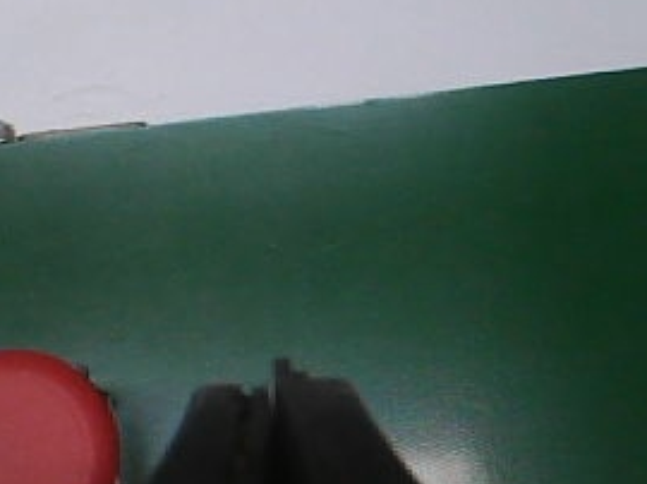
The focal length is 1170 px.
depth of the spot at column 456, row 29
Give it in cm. 38.1 centimetres
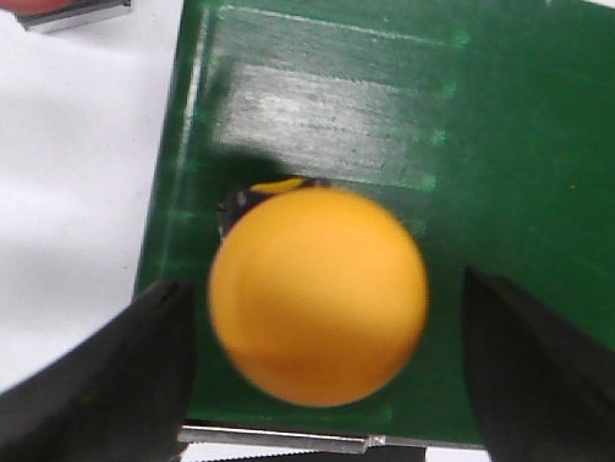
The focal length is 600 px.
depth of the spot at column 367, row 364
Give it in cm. 12.3 centimetres
